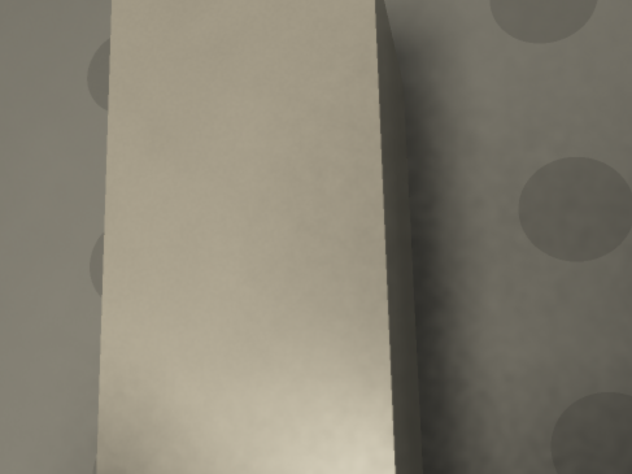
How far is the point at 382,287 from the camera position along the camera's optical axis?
16.2cm

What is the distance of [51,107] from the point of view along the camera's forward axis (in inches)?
10.28

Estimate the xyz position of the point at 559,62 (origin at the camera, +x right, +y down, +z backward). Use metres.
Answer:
(0.061, -0.044, -0.236)

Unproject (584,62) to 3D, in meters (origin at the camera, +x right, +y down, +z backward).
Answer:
(0.067, -0.044, -0.234)

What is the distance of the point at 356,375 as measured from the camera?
159 millimetres

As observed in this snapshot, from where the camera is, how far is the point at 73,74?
0.861ft

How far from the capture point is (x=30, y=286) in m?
0.248

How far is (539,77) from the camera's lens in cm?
23.6

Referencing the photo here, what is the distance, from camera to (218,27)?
18.2 centimetres

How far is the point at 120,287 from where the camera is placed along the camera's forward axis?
17.2 cm
